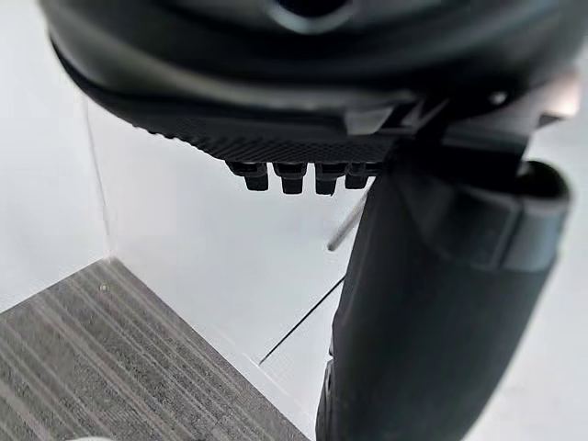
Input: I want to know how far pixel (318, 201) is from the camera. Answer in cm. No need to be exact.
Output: 27 centimetres
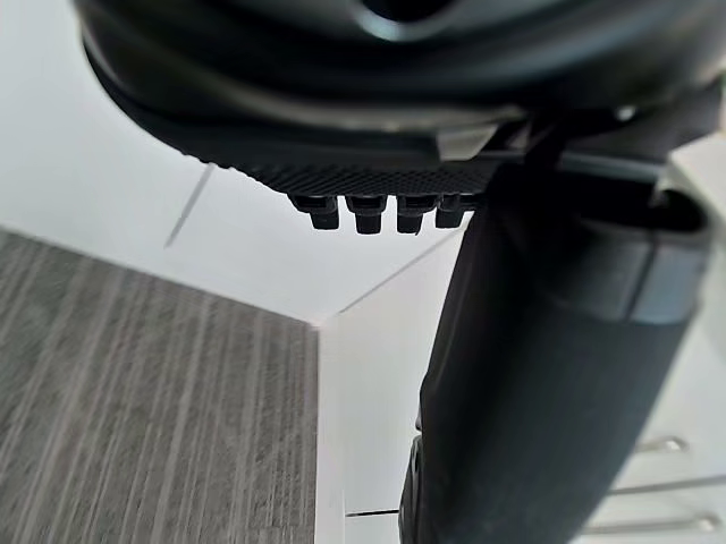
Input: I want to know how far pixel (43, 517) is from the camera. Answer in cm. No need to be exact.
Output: 44 centimetres
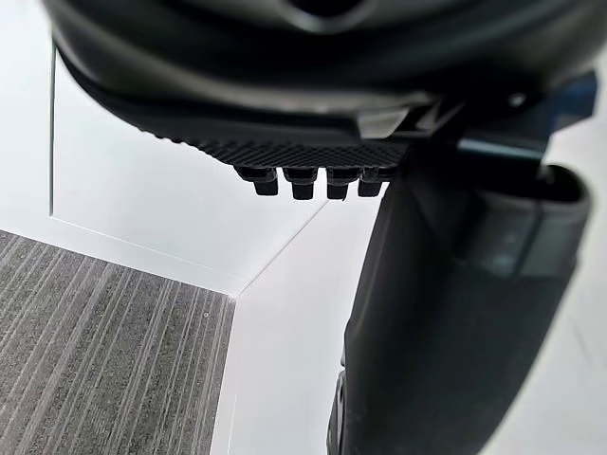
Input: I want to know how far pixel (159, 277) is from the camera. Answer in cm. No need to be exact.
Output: 66 centimetres
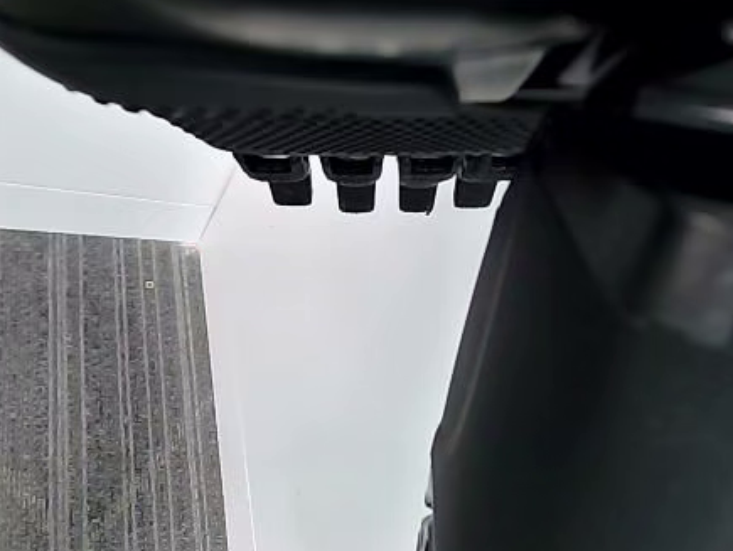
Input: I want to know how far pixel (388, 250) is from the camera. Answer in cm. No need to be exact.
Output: 31 centimetres
